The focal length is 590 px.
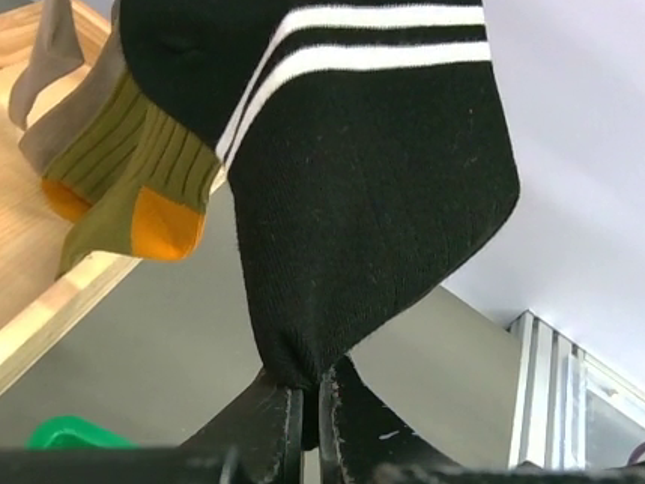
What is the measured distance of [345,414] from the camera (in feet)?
0.30

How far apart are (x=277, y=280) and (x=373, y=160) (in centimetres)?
3.4

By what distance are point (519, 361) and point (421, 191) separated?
0.57m

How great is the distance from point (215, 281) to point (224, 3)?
39.3 centimetres

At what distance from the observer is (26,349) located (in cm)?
35.7

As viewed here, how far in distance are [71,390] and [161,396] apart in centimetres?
6.3

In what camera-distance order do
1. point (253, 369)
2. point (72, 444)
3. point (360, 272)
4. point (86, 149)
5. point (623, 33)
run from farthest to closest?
point (623, 33)
point (253, 369)
point (86, 149)
point (72, 444)
point (360, 272)

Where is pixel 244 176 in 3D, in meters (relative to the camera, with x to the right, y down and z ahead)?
(-0.017, -0.014, 0.131)

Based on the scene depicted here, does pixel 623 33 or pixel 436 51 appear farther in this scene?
pixel 623 33

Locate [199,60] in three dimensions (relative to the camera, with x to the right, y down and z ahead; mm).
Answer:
(-29, -43, 141)

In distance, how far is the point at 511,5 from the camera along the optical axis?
532 millimetres

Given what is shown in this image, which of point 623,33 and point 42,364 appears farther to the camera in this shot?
point 623,33

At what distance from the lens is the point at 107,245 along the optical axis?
0.37 meters

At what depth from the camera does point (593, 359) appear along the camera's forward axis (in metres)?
0.71

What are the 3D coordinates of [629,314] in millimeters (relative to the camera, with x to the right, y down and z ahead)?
(349, 83, 669)

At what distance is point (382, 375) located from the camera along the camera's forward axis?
537 millimetres

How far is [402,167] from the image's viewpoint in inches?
5.17

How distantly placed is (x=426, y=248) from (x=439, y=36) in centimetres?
4.8

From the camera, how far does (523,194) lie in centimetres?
62.7

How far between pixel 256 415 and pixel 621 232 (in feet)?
2.03

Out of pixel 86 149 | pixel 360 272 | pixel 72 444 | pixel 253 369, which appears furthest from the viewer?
pixel 253 369

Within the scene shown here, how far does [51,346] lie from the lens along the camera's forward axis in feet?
1.32

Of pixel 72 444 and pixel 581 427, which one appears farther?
pixel 581 427
